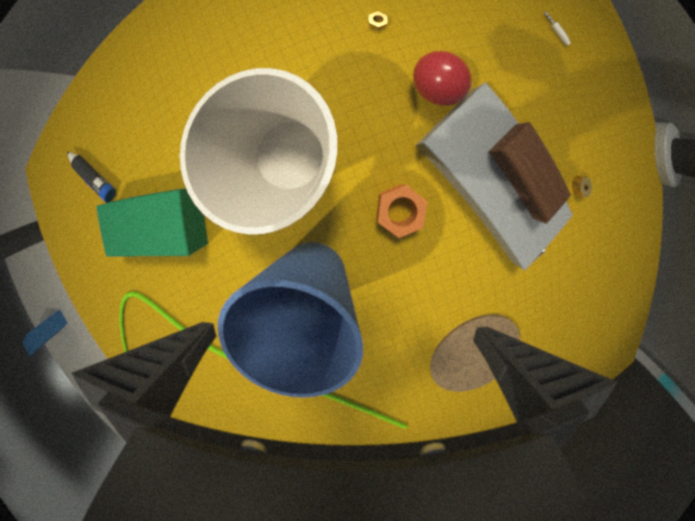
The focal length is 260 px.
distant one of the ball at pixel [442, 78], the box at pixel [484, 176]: the box
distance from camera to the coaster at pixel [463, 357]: 233 mm
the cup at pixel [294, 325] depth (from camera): 182 mm
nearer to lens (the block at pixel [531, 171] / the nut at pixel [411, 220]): the block
